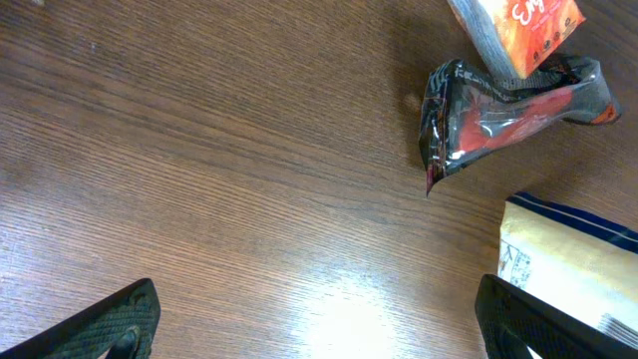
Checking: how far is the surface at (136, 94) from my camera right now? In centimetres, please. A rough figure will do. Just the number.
17
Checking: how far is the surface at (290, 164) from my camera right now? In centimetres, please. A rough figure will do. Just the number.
20
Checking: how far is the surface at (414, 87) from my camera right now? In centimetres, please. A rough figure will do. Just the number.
20
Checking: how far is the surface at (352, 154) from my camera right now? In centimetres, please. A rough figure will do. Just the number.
20
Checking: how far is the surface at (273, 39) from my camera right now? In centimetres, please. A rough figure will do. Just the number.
18
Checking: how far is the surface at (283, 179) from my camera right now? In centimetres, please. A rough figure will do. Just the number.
20
